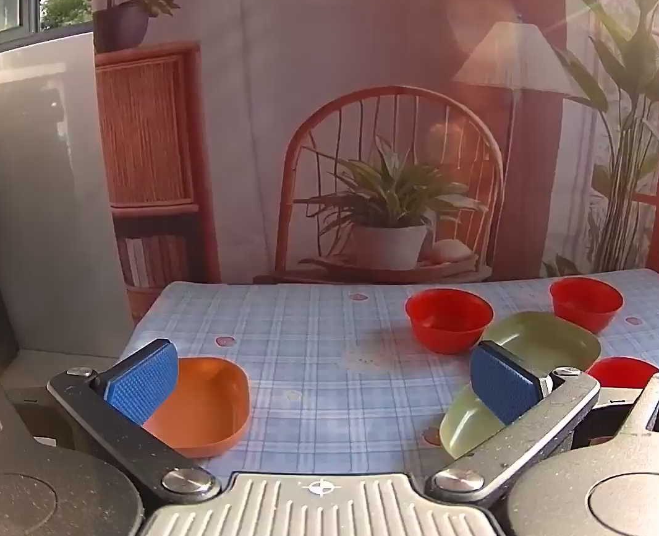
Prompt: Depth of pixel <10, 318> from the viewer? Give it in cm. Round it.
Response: Approximately 134 cm.

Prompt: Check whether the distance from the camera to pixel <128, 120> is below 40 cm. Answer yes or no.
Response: No.

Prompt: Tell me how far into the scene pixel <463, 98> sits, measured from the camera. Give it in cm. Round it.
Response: About 74 cm from the camera.

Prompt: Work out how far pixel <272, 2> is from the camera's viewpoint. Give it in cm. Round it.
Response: Close to 66 cm.

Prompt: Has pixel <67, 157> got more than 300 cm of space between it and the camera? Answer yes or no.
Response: No.

